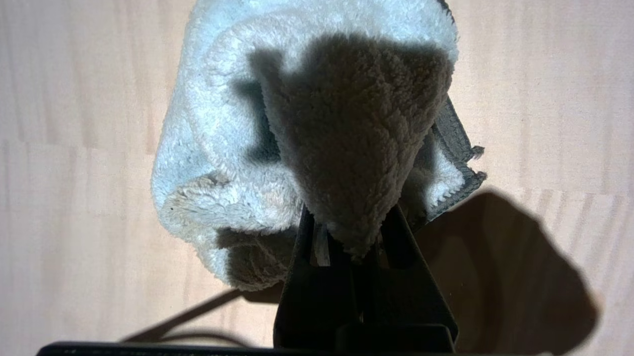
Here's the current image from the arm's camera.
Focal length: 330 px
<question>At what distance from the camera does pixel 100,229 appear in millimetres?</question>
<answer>164mm.</answer>
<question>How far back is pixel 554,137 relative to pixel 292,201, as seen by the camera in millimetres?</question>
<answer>by 31mm</answer>
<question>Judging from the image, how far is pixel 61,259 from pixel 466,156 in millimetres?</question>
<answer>206mm</answer>
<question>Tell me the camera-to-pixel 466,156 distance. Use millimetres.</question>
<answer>About 136mm.</answer>
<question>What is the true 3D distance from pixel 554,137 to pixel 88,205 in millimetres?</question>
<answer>It comes to 224mm.</answer>
